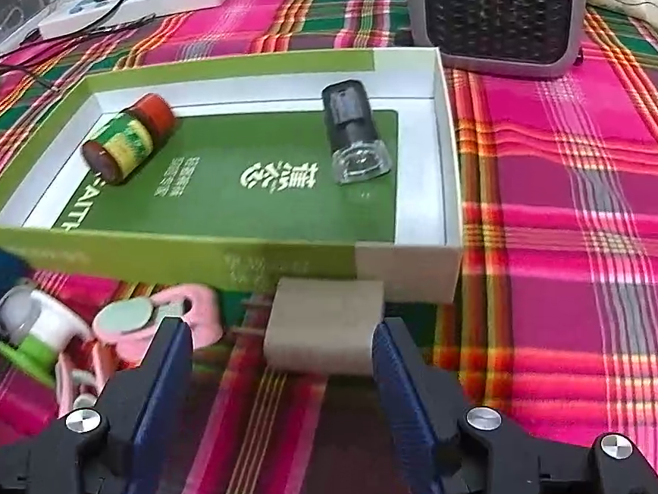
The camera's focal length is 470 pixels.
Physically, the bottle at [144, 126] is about 58 mm in length.
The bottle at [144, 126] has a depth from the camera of 256 mm.
